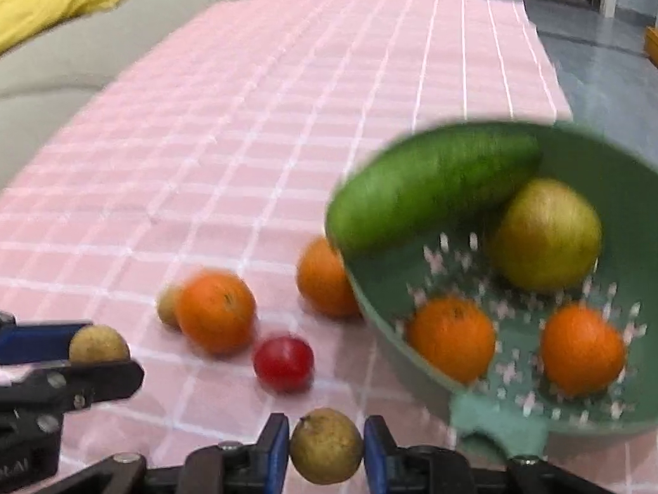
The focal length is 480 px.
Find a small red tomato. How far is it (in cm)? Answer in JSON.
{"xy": [283, 360], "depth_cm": 22.9}
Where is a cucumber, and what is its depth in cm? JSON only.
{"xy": [435, 177], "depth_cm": 17.9}
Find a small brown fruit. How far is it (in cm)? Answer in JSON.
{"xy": [97, 343], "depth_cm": 17.8}
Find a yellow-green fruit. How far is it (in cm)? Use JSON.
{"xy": [544, 246], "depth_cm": 22.5}
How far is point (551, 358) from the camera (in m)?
0.210
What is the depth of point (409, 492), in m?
0.094
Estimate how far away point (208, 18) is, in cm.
71.9
